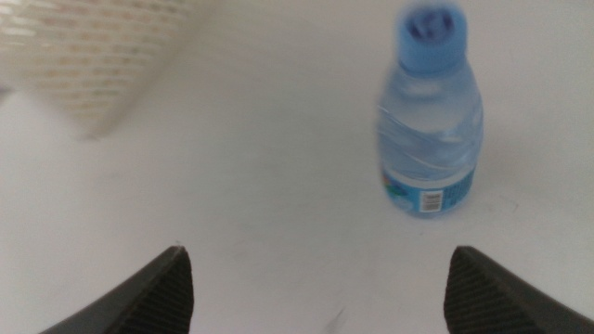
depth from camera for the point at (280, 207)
35.1 cm

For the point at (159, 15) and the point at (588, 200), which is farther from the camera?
The point at (159, 15)

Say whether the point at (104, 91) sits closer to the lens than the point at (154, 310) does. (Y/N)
N

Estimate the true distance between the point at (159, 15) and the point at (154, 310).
40.3 cm

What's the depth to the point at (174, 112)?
43.2 cm

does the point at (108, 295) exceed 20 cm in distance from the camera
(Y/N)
N

